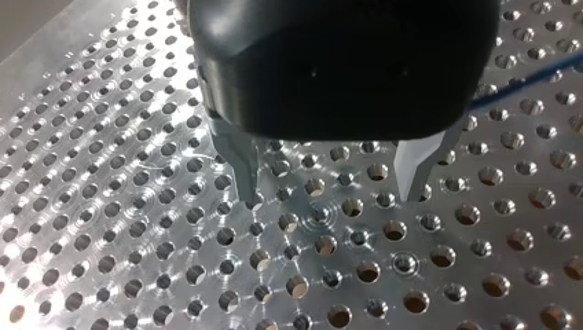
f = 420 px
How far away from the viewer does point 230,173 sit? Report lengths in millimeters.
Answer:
200
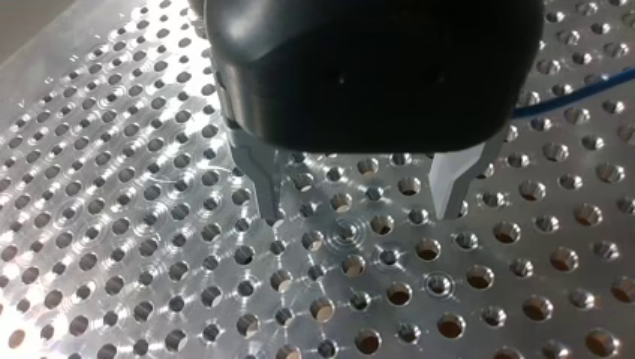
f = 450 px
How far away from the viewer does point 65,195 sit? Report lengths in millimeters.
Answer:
222
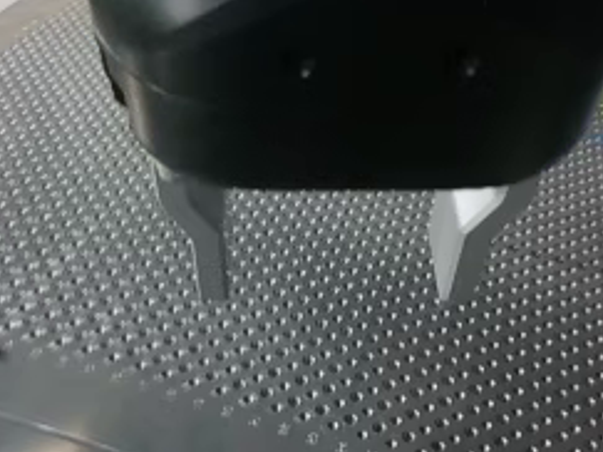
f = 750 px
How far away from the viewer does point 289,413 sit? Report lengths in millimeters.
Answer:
500
